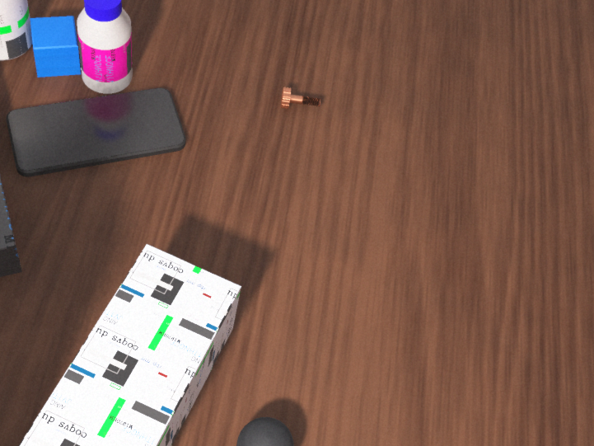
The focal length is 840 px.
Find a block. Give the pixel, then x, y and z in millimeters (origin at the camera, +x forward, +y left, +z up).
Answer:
(55,46), at (726, 208, 152)

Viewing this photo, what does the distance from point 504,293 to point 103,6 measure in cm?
40.6

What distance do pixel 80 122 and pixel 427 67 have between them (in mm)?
341

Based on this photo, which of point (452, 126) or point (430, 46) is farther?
point (430, 46)

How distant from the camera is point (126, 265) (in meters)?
0.664

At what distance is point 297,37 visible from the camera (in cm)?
82.8

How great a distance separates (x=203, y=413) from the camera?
0.609m

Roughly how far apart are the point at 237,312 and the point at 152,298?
0.327 ft

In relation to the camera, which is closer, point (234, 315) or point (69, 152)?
point (234, 315)

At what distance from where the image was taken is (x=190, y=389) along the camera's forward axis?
564 millimetres

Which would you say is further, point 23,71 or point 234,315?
point 23,71

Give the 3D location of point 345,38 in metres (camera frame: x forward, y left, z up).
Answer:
(0.837, -0.048, 0.183)

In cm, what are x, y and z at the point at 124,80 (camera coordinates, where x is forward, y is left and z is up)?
(75.2, 15.3, 12.7)

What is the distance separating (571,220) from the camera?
0.756 m

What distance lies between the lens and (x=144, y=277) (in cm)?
58.2

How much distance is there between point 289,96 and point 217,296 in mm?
248

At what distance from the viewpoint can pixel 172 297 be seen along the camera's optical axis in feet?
1.892

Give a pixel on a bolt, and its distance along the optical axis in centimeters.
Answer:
(297, 99), 76.8 centimeters

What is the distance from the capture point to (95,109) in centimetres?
73.3

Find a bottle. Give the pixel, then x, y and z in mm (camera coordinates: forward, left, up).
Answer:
(105, 40), at (700, 159, 151)
